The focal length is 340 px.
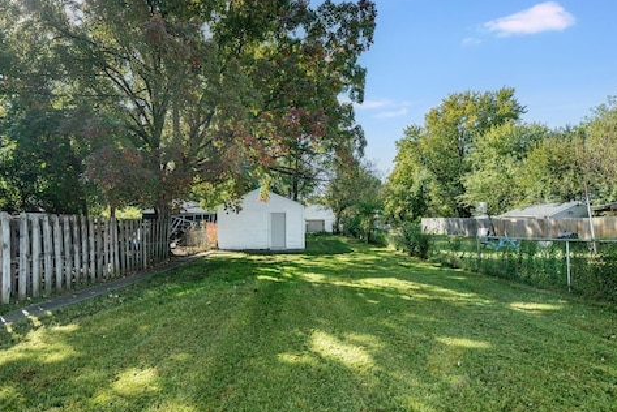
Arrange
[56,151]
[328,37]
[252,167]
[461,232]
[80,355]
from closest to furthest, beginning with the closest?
1. [80,355]
2. [56,151]
3. [328,37]
4. [252,167]
5. [461,232]

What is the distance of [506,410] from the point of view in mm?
2650

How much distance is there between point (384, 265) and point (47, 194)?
1077 centimetres

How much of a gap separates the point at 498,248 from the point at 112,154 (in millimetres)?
10655

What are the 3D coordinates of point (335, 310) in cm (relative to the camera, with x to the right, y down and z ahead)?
(50, 187, 583)

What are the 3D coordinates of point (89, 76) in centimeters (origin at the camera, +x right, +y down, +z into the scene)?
(-639, -375, 1024)

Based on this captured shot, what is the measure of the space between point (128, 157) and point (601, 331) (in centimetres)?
979

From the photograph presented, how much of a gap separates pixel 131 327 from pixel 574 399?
5.26 m

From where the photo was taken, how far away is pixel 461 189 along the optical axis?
106 feet

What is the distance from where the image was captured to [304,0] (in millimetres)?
11778

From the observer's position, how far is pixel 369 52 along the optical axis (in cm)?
1268

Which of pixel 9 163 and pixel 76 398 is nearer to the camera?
pixel 76 398

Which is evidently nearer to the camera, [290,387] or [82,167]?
[290,387]

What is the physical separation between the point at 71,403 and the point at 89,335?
1.95 m

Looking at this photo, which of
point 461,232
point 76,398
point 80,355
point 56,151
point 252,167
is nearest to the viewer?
point 76,398

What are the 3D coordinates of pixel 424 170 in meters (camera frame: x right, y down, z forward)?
(11.26, -3.33, 32.70)

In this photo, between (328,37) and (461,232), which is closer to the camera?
(328,37)

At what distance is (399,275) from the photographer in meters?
9.73

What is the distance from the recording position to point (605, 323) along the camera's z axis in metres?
4.98

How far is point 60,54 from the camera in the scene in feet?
31.7

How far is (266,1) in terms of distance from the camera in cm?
1019

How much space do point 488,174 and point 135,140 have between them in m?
25.9

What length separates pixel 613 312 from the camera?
18.6 ft
